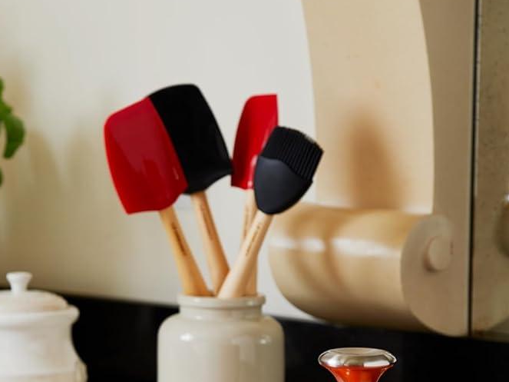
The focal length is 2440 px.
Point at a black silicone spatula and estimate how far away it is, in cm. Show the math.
Pixel: (197, 159)
Endpoints: (181, 85), (218, 286)
Apparent size = √((218 - 181)² + (286 - 85)²) = 204 px
True size ≈ 17.4 cm
Distance from the camera = focal length × true size / apparent size = 2440 × 17.4 / 204 = 208.1 cm
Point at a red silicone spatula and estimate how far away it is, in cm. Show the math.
Pixel: (249, 152)
Endpoints: (247, 293), (256, 94)
Apparent size = √((256 - 247)² + (293 - 94)²) = 199 px
True size ≈ 17.0 cm
Distance from the camera = focal length × true size / apparent size = 2440 × 17.0 / 199 = 208.4 cm
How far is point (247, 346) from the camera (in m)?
2.044
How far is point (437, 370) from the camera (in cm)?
210.0
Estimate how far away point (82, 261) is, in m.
2.342
